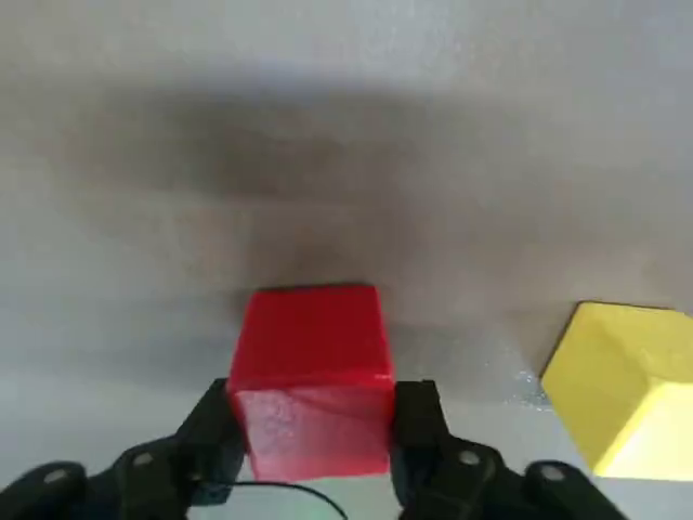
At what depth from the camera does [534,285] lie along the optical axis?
17.2cm

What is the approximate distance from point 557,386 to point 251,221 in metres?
0.147

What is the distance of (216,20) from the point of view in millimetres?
119

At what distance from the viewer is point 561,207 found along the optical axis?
0.155 meters

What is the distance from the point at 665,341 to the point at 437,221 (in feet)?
0.315

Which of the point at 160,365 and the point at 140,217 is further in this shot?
the point at 160,365

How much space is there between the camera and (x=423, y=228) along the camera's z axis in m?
0.156

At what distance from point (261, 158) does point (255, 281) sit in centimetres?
4.8

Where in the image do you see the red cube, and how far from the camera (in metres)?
(314, 358), 0.123 metres

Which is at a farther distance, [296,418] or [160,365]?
[160,365]

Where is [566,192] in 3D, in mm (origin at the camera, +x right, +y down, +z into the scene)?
(79, -26, 152)

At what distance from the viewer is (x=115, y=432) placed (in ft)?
0.655

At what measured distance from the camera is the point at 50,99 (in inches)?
5.00

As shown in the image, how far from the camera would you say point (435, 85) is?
0.132 metres

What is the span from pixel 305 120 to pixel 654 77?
4.48 inches

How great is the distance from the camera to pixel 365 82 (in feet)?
0.427

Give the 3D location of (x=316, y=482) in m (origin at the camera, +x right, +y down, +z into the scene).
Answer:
(-0.018, 0.119, 0.227)

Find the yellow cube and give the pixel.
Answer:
(623, 385)

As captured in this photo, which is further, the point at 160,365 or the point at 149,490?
the point at 160,365
